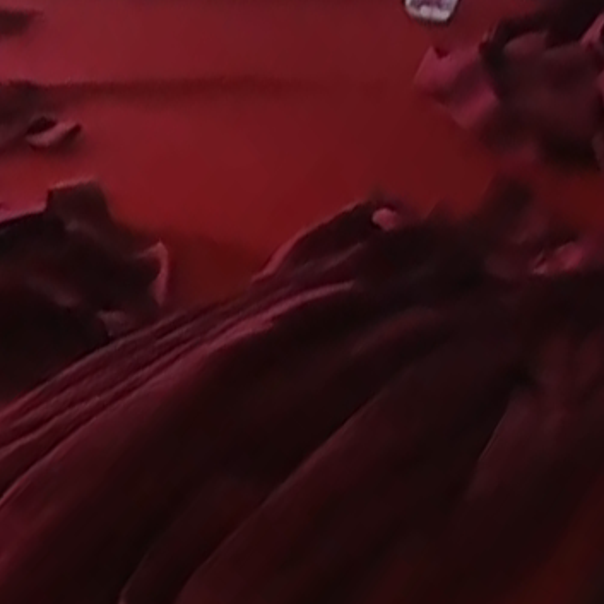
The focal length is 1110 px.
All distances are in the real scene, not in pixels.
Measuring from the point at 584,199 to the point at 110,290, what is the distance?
20.82 inches

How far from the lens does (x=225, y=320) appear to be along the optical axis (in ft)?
2.006

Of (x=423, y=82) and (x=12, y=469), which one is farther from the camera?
(x=423, y=82)

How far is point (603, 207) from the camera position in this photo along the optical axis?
3.464ft

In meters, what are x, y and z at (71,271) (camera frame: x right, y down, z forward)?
(-0.148, -0.020, 0.719)

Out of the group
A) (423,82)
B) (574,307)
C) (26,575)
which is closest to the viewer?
(26,575)

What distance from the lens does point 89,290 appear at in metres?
0.720

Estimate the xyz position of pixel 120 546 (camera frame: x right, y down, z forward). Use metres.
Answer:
(-0.076, 0.103, 0.467)

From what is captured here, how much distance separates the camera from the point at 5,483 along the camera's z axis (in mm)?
463

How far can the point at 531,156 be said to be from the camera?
3.486 feet

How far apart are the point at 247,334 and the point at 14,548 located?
0.182 m

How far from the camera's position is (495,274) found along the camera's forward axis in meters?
0.748

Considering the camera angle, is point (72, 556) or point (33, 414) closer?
point (72, 556)

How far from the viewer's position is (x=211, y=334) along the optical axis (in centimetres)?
59.2

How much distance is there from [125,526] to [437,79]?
2.618 ft

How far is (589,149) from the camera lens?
1.101m

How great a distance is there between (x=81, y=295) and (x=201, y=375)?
18.4 cm

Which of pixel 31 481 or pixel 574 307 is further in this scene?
pixel 574 307

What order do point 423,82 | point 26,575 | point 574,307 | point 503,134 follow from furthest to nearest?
point 423,82 → point 503,134 → point 574,307 → point 26,575

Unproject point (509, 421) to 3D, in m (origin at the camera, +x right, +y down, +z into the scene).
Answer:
(0.128, 0.074, 0.686)

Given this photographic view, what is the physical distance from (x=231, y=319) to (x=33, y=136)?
1.463 feet

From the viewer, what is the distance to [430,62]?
48.57 inches

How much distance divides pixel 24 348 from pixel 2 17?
2.243 ft
